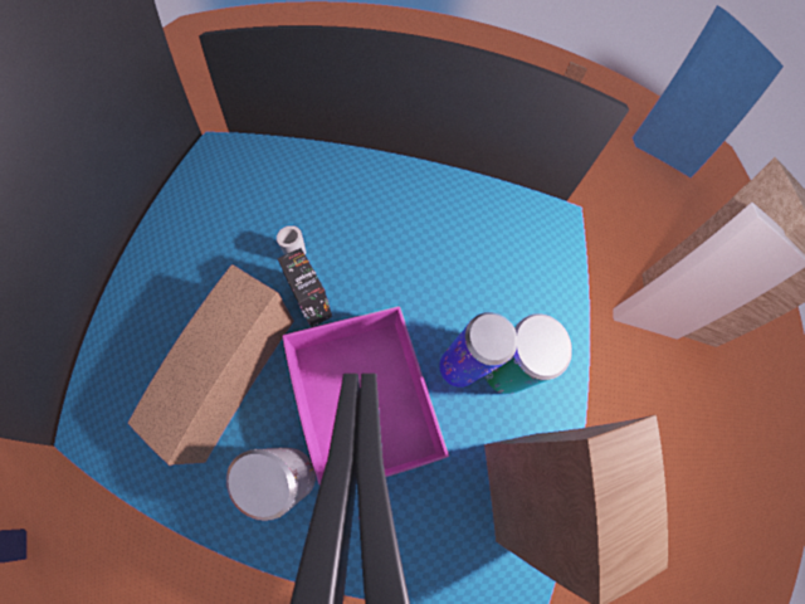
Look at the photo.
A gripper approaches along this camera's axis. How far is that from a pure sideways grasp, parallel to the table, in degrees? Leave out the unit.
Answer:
66
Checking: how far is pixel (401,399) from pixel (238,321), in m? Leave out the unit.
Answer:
0.214
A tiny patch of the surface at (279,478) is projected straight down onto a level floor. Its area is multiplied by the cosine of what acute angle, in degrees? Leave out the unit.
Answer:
1
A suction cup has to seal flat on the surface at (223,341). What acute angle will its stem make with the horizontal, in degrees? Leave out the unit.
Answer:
90
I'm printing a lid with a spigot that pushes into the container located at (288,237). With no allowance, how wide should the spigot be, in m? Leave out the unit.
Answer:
0.025
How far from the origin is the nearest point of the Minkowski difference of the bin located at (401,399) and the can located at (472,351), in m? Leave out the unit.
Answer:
0.034
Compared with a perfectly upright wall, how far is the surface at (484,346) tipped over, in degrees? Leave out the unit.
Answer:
90
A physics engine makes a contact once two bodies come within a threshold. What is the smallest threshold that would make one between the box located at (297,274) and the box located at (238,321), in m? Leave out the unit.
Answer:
0.016
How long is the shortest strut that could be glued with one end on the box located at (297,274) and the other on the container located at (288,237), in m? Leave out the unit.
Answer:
0.031
